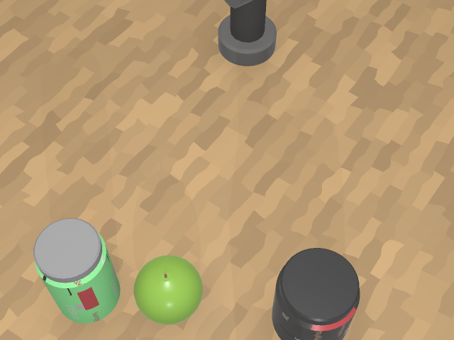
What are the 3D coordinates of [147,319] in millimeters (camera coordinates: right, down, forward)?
(-93, 175, 780)

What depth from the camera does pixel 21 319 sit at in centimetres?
78.1

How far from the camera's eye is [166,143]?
35.97 inches

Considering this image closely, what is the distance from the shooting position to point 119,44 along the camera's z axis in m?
1.01

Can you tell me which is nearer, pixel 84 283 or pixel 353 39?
pixel 84 283

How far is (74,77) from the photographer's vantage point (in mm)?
977

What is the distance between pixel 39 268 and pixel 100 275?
0.208 ft

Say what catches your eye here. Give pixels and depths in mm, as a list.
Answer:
- jar (315, 296): 683 mm

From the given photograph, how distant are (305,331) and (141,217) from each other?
0.27 m

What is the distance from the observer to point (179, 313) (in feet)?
2.40

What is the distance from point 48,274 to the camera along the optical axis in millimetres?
670

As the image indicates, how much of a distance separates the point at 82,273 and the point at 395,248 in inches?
15.25

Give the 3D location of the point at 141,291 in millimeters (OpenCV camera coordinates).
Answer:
(-94, 134, 734)

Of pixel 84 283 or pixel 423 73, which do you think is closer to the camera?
pixel 84 283

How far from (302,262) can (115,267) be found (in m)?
0.24

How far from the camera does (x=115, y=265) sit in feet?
2.68

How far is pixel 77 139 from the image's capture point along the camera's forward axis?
0.92 m

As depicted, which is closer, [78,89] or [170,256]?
[170,256]
